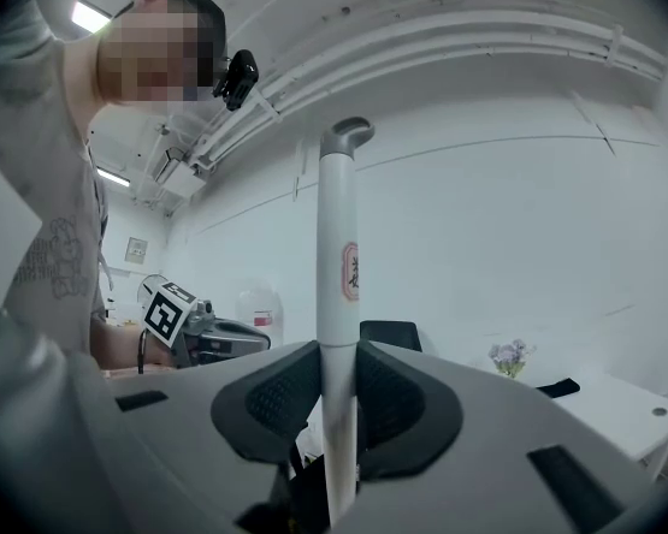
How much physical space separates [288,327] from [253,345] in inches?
39.96

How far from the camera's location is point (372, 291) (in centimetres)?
95.5

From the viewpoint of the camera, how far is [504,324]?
61.2 cm

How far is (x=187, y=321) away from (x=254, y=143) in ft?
8.34

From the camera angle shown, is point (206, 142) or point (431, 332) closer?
point (431, 332)

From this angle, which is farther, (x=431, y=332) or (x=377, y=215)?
(x=377, y=215)

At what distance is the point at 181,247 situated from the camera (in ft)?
8.62

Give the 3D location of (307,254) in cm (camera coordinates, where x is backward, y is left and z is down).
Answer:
(-121.8, 18.0, -8.5)

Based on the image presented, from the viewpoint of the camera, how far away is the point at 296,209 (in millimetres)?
1344

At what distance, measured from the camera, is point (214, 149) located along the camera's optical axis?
157.1cm

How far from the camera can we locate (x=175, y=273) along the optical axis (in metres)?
2.62

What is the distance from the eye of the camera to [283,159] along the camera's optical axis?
61.68 inches

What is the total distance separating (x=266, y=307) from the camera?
3.809 ft

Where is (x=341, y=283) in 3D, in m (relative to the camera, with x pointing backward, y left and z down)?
(-0.099, -0.004, 0.009)

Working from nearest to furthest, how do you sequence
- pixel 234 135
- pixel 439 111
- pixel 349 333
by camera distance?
pixel 349 333 < pixel 439 111 < pixel 234 135

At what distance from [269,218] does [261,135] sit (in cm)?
137.6

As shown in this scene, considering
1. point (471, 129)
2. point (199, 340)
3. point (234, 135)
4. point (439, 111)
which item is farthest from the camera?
point (234, 135)

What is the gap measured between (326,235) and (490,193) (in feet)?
3.49

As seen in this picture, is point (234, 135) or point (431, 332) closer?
point (431, 332)

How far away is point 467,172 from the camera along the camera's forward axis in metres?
0.77

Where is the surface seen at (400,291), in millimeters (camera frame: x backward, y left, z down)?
(-883, -334, 127)

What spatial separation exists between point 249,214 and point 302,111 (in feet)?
4.26

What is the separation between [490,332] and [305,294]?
3.430 feet
